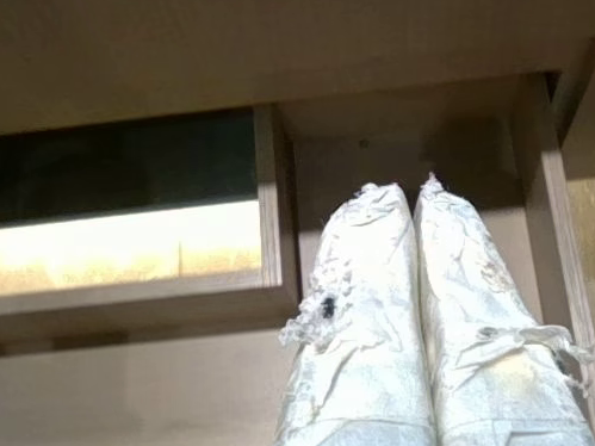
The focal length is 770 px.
[request] What depth would a depth sensor at the camera report for the surface at [241, 220], in centimetres?
[reply] Around 88.7 centimeters.
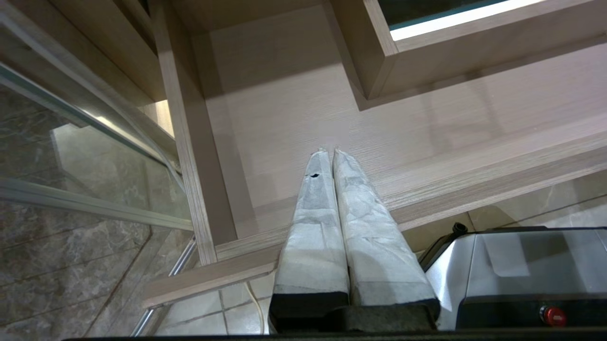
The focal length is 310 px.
[request] What depth would a depth sensor at the camera report for the surface at [122, 181], in centimetres?
[reply] Around 44.1 centimeters.
